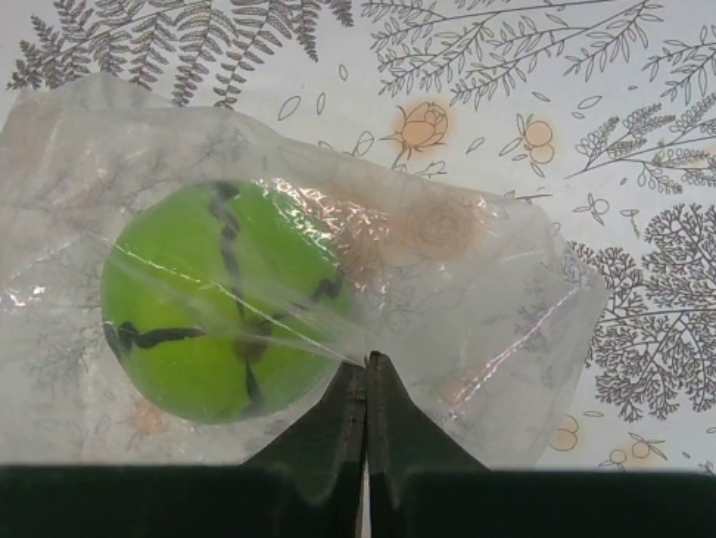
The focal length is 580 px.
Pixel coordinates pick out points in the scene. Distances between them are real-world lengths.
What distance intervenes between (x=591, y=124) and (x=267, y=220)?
0.128 meters

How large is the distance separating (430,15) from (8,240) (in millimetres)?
210

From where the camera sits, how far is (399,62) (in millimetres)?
231

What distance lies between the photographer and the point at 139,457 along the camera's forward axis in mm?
263

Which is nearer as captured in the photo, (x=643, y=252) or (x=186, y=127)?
(x=643, y=252)

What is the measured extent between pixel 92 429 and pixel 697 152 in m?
0.280

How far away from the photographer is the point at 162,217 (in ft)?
0.606

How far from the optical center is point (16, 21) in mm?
261

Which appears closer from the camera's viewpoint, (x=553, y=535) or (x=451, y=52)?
(x=553, y=535)

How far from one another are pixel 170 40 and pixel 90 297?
0.117 metres

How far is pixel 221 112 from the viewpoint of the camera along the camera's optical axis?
246mm

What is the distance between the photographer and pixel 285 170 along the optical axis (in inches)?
9.51

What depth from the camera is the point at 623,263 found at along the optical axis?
21.9 cm

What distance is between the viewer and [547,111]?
222mm

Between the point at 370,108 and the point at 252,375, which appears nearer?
the point at 252,375

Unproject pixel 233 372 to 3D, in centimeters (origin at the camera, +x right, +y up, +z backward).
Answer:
(-3.8, -3.1, -17.6)

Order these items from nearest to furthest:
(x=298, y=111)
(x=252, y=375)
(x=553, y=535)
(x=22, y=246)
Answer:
1. (x=553, y=535)
2. (x=252, y=375)
3. (x=298, y=111)
4. (x=22, y=246)

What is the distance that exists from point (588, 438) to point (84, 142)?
0.247m

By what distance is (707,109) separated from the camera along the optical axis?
0.694ft

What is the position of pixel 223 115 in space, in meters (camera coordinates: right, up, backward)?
(-0.056, 0.064, -0.246)

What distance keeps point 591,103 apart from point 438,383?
0.404 feet

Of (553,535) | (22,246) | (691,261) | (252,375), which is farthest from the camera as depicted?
(22,246)

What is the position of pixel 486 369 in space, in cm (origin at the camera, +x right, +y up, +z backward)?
(5.2, -4.0, -22.9)
